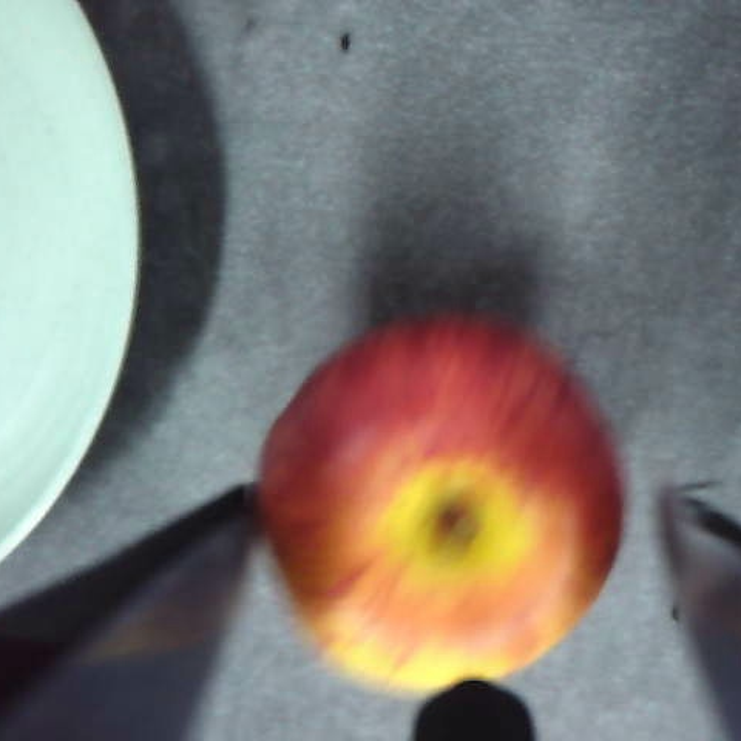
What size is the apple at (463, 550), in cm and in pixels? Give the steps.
True size ≈ 6.3 cm
Opposite edges: (380, 329), (509, 672)
Size in pixels = √((509 - 380)² + (672 - 329)²) = 366 px
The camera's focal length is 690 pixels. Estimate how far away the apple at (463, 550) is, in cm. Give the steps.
Distance = focal length × true size / size in pixels = 690 × 6.3 / 366 = 11.9 cm
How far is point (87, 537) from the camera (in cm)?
18.6
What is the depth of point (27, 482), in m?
0.170
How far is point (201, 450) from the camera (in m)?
0.183
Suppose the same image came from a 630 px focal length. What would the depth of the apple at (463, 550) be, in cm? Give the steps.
Distance = focal length × true size / size in pixels = 630 × 6.3 / 366 = 10.8 cm
